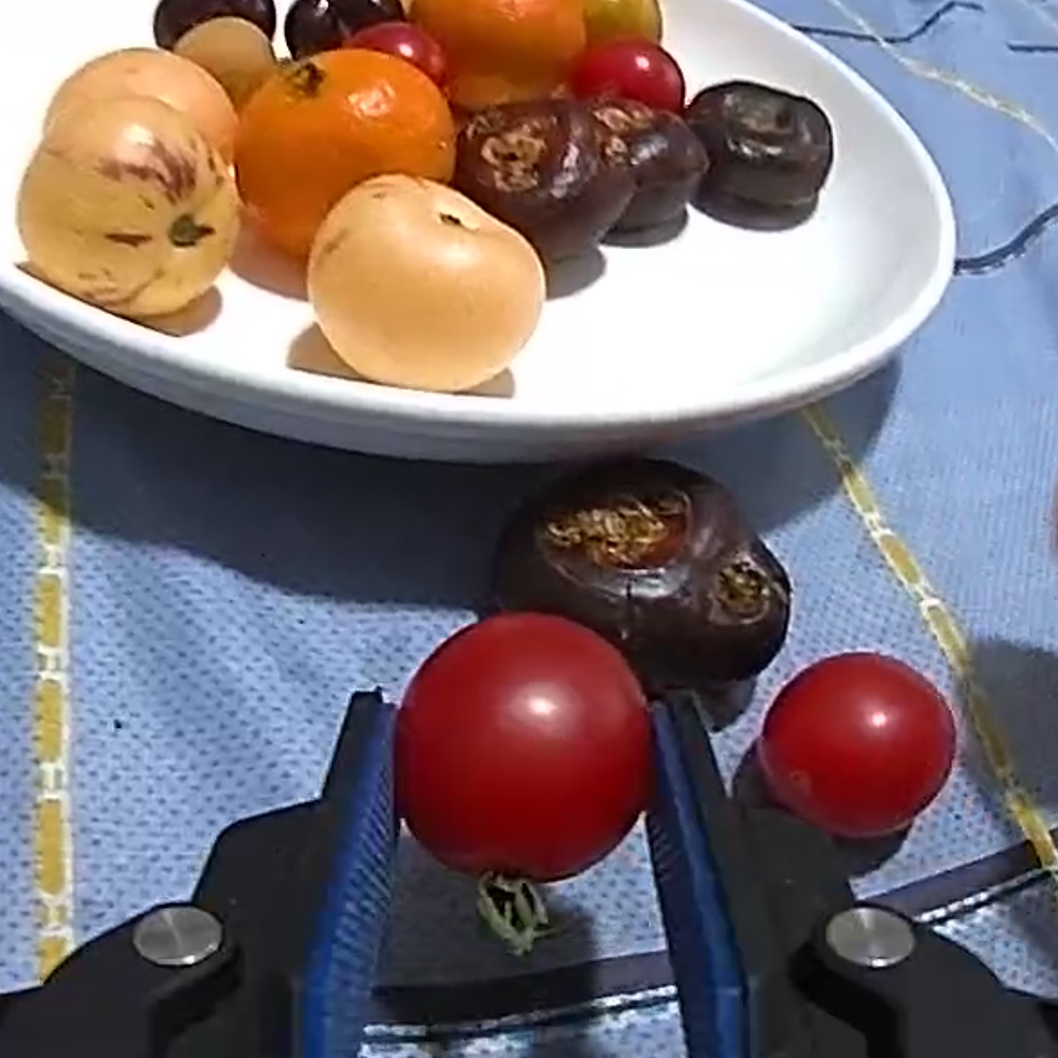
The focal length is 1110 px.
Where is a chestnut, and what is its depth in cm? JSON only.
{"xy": [638, 548], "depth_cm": 17.0}
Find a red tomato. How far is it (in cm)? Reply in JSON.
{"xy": [858, 736], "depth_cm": 15.0}
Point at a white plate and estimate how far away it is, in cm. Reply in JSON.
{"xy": [709, 330], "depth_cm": 23.7}
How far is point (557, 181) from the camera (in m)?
0.223
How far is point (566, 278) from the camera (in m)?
0.240
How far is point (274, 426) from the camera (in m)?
0.167
